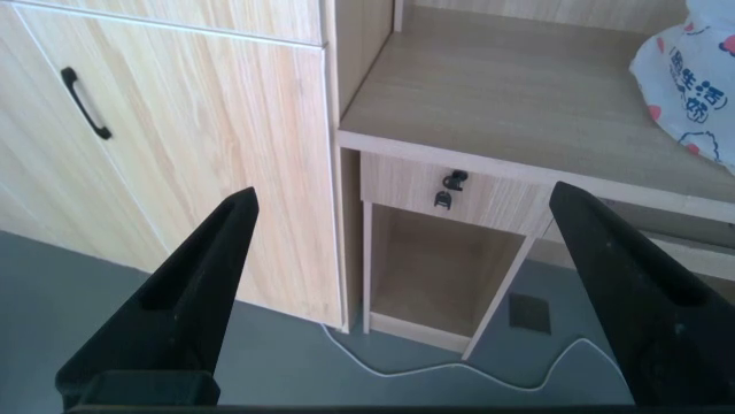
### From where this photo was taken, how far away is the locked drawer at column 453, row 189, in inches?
20.4 inches

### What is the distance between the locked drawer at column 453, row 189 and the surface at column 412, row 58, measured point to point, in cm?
26.0 centimeters

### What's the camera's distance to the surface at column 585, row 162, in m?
0.470 meters

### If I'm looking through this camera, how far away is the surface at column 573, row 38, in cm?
68.4 centimeters

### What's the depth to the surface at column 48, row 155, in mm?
826 millimeters

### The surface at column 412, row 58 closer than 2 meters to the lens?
yes

